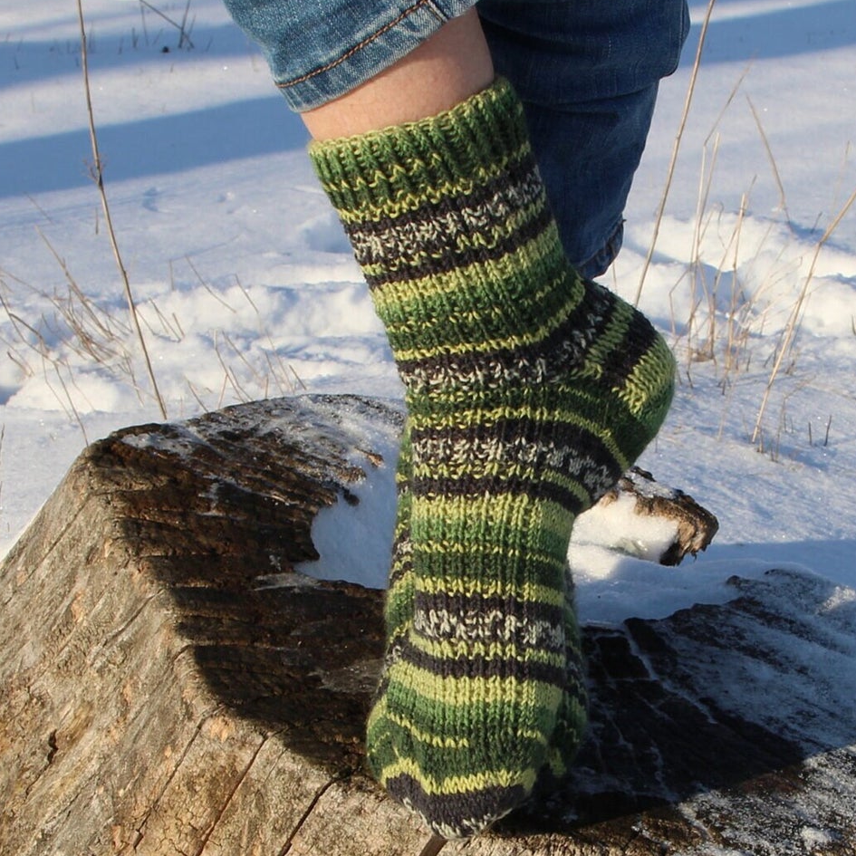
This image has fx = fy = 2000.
Looking at the dry grass blade at <93, 139> and the green striped sock at <487, 449>, what sits nearer the lens is the green striped sock.
The green striped sock at <487, 449> is approximately 4 inches in width.
